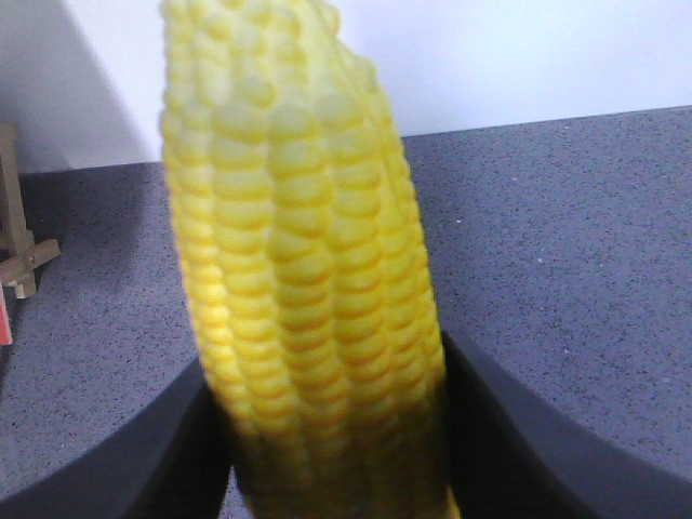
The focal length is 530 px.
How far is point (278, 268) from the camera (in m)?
0.082
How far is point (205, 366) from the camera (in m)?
0.095
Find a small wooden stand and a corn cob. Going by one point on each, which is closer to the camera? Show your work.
Small wooden stand: pixel (27, 254), depth: about 51.5 cm
Corn cob: pixel (294, 208), depth: about 8.0 cm
Compare the depths: 8.0 < 51.5
Closer: corn cob
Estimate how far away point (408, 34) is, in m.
0.444
